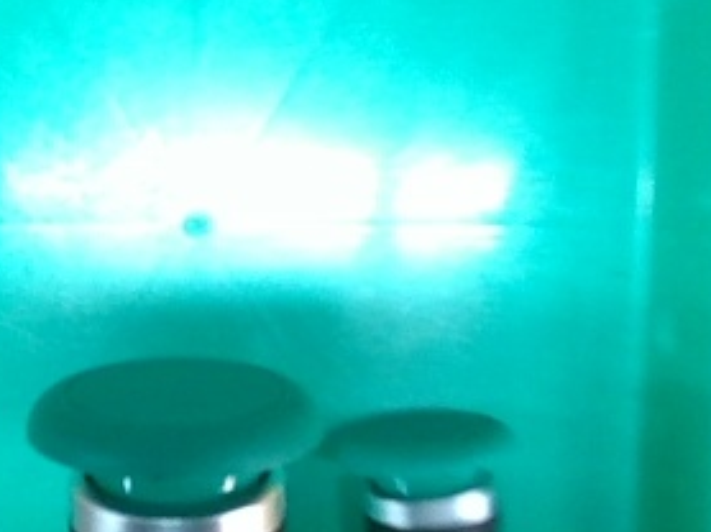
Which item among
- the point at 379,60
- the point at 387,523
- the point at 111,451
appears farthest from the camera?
the point at 379,60

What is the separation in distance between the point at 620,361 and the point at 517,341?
0.03 meters

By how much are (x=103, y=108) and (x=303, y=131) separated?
0.05m

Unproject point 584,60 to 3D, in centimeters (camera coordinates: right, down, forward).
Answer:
(5.2, -4.7, 24.0)

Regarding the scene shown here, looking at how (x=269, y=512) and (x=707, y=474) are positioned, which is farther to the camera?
(x=707, y=474)

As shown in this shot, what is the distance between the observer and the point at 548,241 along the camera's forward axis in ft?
0.79

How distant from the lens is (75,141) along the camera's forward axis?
0.747 ft

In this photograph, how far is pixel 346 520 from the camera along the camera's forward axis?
23.6 cm

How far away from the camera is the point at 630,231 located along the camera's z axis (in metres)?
0.24

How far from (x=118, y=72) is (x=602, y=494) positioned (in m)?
0.15

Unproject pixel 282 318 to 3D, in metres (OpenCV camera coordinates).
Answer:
(-0.018, 0.013, 0.234)

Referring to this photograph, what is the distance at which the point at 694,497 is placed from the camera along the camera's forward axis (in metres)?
0.23

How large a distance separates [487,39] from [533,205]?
0.04m

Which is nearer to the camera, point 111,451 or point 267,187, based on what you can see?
point 111,451

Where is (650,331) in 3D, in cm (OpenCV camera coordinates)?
(6.9, 1.6, 24.1)

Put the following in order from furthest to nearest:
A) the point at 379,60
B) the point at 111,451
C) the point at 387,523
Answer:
the point at 379,60, the point at 387,523, the point at 111,451

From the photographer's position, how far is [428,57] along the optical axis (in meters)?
0.24

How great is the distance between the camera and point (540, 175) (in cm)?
23.9

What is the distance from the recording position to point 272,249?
233 millimetres

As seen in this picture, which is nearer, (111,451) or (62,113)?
(111,451)

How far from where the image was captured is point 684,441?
0.764 feet

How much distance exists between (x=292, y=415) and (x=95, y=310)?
92 mm

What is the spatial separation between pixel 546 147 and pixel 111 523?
0.482 ft
